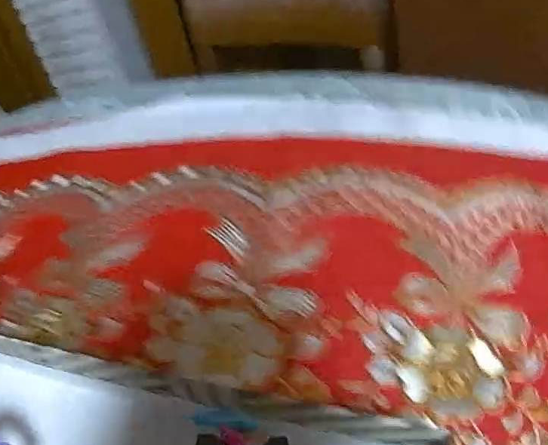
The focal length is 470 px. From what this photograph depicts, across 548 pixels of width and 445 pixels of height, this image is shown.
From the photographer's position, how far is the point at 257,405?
0.533ft

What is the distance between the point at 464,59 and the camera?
2.090 ft

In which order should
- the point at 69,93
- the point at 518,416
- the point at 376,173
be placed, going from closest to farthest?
the point at 518,416 → the point at 376,173 → the point at 69,93

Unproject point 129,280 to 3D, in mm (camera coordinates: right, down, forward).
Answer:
(-82, 31, 253)

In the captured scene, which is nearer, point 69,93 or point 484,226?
point 484,226

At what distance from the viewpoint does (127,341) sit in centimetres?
22.4

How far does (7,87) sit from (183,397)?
1.054 metres

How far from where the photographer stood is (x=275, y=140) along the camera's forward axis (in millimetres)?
329

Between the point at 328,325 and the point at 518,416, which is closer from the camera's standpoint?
the point at 518,416

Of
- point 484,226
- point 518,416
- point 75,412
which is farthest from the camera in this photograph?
point 484,226

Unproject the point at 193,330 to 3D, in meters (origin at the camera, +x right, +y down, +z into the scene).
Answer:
(-0.040, 0.054, 0.224)

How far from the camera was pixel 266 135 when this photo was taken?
33.5cm

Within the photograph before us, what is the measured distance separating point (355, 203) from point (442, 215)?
53 millimetres

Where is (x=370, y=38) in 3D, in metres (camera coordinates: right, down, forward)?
(0.164, -0.318, 0.729)

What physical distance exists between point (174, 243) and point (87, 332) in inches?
2.89

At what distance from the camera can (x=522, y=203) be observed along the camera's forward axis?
26.1 cm

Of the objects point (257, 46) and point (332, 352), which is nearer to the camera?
point (332, 352)

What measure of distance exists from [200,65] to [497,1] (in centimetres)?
53.9

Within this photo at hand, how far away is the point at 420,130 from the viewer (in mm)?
321

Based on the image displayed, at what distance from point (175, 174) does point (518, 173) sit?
0.234m

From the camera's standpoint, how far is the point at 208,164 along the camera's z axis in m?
0.319

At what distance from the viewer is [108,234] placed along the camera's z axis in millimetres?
283

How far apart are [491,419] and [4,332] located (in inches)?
10.58
